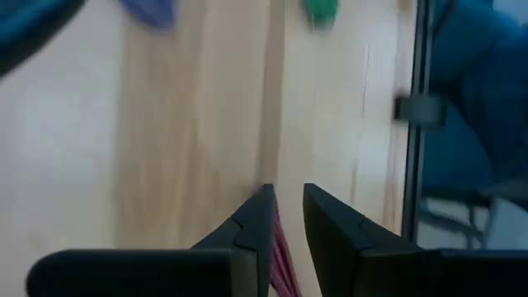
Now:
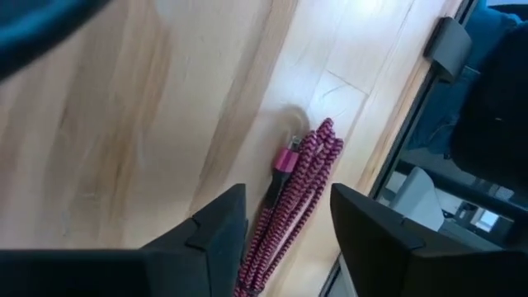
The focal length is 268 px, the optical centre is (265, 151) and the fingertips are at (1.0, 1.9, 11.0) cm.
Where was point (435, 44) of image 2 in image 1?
[402, 110]
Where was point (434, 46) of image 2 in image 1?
[401, 111]
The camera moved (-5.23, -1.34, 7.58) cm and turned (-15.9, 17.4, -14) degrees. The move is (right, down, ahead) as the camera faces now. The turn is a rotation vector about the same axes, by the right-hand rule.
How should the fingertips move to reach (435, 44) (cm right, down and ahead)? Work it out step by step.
Same point in image 1: (402, 110)
Lens distortion: small
With the camera's turn undone = (402, 110) rotated by (15.9, -17.4, 14) degrees = (331, 62)
Shift in x = 331 - 435 = -104 px
Pixels from centre = 331 - 265 = 66 px
Depth = (focal length * move right - pixels from centre * move ahead) / shift = (268 * (-5.23) - 66 * 7.58) / (-104) = (-1401.64 - 500.28) / (-104) = -1901.92 / (-104) = 18.3 cm
Right of the camera = (x - centre x) * depth / focal length = (435 - 265) * 18.3 / 268 = 11.6 cm
Down from the camera = (y - centre y) * depth / focal length = (44 - 151) * 18.3 / 268 = -7.3 cm
Offset = (right, down, depth) - fingertips = (11.6, -7.3, 18.3) - (1.0, 1.9, 11.0) = (10.6, -9.2, 7.3) cm
Is that point where the fingertips would close? no
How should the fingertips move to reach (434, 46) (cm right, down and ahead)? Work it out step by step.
Same point in image 1: (401, 111)
Lens distortion: small
With the camera's turn undone = (401, 111) rotated by (15.9, -17.4, 14) degrees = (329, 63)
Shift in x = 329 - 434 = -105 px
Pixels from centre = 329 - 265 = 64 px
Depth = (focal length * move right - pixels from centre * move ahead) / shift = (268 * (-5.23) - 64 * 7.58) / (-105) = (-1401.64 - 485.12) / (-105) = -1886.76 / (-105) = 18.0 cm
Right of the camera = (x - centre x) * depth / focal length = (434 - 265) * 18.0 / 268 = 11.4 cm
Down from the camera = (y - centre y) * depth / focal length = (46 - 151) * 18.0 / 268 = -7.1 cm
Offset = (right, down, depth) - fingertips = (11.4, -7.1, 18.0) - (1.0, 1.9, 11.0) = (10.4, -9.0, 7.0) cm
Is that point where the fingertips would close? no
